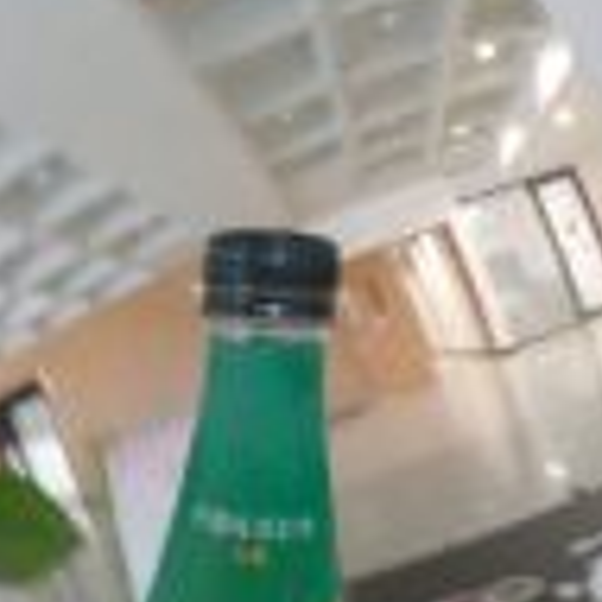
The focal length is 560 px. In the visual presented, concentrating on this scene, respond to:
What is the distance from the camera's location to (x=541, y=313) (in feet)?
24.149

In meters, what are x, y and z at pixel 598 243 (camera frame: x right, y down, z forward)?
(4.418, -1.053, 7.376)

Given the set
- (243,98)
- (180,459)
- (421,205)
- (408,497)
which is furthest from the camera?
(421,205)

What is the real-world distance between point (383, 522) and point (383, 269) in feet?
18.331

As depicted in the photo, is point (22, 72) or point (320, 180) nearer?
point (22, 72)

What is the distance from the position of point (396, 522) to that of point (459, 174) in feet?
21.367

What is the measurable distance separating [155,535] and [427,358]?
7.107 metres

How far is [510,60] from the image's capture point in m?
5.210

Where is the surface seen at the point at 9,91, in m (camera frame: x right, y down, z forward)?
(-1.650, -1.339, 2.804)

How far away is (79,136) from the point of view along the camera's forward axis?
363.0 centimetres

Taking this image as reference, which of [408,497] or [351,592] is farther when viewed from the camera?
[408,497]

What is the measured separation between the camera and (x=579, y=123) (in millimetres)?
6374

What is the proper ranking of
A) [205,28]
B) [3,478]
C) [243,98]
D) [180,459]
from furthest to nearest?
[243,98] → [205,28] → [3,478] → [180,459]

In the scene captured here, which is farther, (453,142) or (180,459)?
(453,142)

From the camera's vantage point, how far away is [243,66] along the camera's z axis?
431.3 cm

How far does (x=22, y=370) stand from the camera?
828.5 centimetres

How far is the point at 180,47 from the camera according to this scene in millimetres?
3509

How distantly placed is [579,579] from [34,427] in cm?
908.0

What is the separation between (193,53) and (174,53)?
266 millimetres

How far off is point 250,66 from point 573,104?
3.968m

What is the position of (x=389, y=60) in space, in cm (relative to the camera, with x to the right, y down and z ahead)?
(79.8, -212.4, 445.9)

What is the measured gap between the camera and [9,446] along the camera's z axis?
8134mm

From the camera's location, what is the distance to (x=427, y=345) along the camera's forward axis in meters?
7.445
